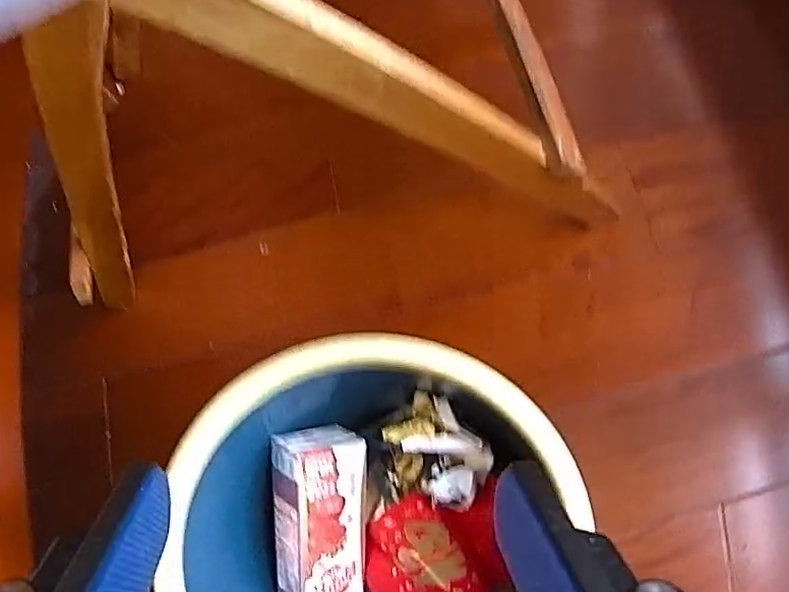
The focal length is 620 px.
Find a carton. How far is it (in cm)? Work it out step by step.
Pixel: (320, 525)
Opposite edges: (274, 529), (366, 526)
Size in the image = √((366 − 274)² + (529 − 526)²) = 92 px
Actual size ≈ 6.3 cm
Distance = focal length × actual size / size in the image = 620 × 6.3 / 92 = 42.5 cm
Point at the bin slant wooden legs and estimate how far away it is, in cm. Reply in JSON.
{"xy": [331, 57], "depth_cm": 30.2}
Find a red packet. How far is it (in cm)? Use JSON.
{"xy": [426, 570], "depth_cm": 39.0}
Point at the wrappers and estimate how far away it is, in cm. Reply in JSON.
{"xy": [431, 432], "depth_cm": 38.1}
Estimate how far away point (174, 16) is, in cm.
25.3
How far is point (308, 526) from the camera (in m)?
0.390
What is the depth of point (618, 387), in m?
0.519
